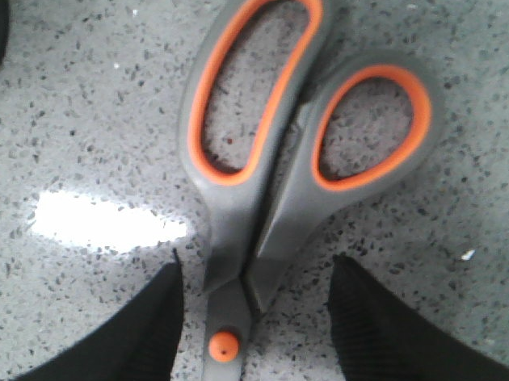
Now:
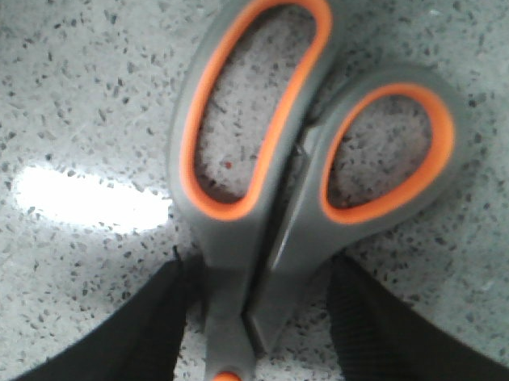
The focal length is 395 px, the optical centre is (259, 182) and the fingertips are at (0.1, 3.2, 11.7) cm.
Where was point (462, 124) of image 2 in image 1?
[439, 103]
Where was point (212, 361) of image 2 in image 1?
[212, 322]
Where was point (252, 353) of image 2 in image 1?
[249, 315]
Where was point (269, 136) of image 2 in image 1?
[266, 113]
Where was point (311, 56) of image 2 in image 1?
[302, 41]
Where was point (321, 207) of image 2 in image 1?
[313, 176]
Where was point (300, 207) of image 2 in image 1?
[293, 176]
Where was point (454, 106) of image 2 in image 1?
[431, 86]
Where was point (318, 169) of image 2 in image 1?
[310, 140]
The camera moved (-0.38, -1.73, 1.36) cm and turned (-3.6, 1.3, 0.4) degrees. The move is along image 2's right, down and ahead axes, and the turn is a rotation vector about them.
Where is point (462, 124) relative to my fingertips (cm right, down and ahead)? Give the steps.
In image 1: (439, 103)
Lens distortion: small
With the camera's turn undone = (439, 103) rotated by (3.6, -1.3, -0.4) degrees = (430, 77)
Parallax in y = 77 - 124 = -47 px
Pixels from centre = 77 - 182 = -105 px
Depth = (focal length × move down - pixels from centre × move ahead) / parallax = (395 × (-1.73) - (-105) × 1.36) / (-47) = (-683.35 - (-142.8)) / (-47) = -540.55 / (-47) = 11.5 cm
Right of the camera = (x - centre x) × depth / focal length = (462 - 259) × 11.5 / 395 = 5.9 cm
Down from the camera = (y - centre y) × depth / focal length = (124 - 182) × 11.5 / 395 = -1.7 cm
Offset = (right, down, depth) - fingertips = (5.9, -1.7, 11.5) - (0.1, 3.2, 11.7) = (5.8, -4.9, -0.2) cm
Is that point where the fingertips would close? no
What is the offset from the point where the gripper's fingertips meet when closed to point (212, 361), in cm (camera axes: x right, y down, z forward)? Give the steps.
In image 1: (212, 322)
Lens distortion: small
With the camera's turn undone = (212, 322) rotated by (3.6, -1.3, -0.4) degrees = (205, 295)
Parallax in y = 295 - 361 = -66 px
Pixels from centre = 295 - 182 = 113 px
Depth = (focal length × move down - pixels from centre × move ahead) / parallax = (395 × (-1.73) - 113 × 1.36) / (-66) = (-683.35 - 153.68) / (-66) = -837.03 / (-66) = 12.7 cm
Right of the camera = (x - centre x) × depth / focal length = (212 - 259) × 12.7 / 395 = -1.5 cm
Down from the camera = (y - centre y) × depth / focal length = (361 - 182) × 12.7 / 395 = 5.8 cm
Offset = (right, down, depth) - fingertips = (-1.5, 5.8, 12.7) - (0.1, 3.2, 11.7) = (-1.6, 2.6, 1.0) cm
Is that point where the fingertips would close? no
